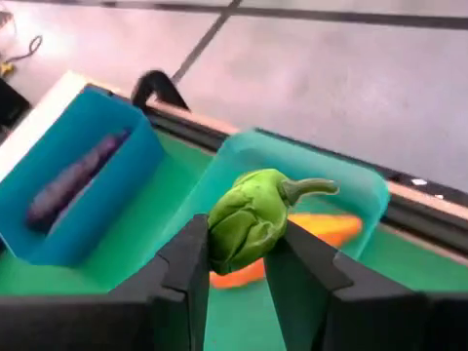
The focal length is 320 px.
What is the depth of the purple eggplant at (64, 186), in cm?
36.7
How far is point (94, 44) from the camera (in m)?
2.377
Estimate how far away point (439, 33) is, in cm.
126.5
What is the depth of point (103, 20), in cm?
251.2
